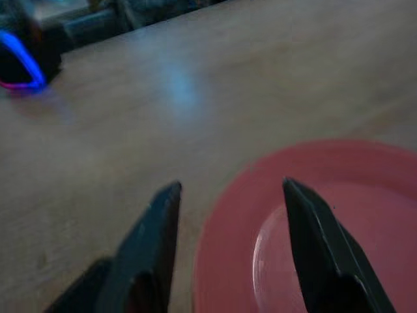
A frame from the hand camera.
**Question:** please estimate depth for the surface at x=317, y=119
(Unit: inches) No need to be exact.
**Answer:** Approx. 10 in

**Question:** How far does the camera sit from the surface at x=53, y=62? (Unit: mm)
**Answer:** Approx. 412 mm

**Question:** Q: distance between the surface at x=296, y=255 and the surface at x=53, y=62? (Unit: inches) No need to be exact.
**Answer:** Approx. 18 in

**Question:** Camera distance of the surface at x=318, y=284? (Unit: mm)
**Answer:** Approx. 72 mm

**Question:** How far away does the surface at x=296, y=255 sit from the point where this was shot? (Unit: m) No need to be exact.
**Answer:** Approx. 0.09 m

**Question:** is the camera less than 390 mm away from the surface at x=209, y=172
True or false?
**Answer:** True

